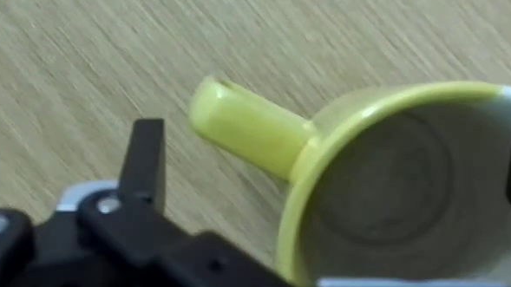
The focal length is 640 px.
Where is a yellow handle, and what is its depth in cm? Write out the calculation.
Position in the image: (253, 125)
Edges: (193, 97), (299, 152)
Span in pixels = sqrt((299 - 193)^2 + (152 - 97)^2) = 119 px
True span ≈ 3.3 cm
Distance from the camera = focal length * true span / span in pixels = 640 * 3.3 / 119 = 17.7 cm
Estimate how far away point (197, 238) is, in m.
0.098
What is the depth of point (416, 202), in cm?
25.8
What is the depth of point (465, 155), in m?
0.249
